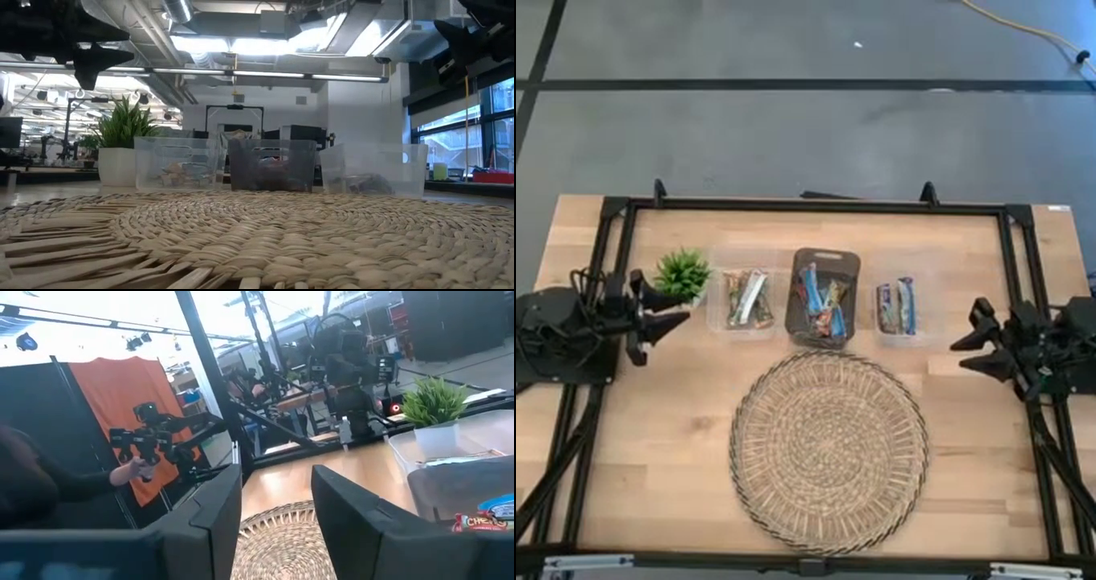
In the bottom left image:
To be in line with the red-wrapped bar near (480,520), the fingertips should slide 23.9cm right.
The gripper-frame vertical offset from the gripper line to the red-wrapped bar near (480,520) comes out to 13.2cm down.
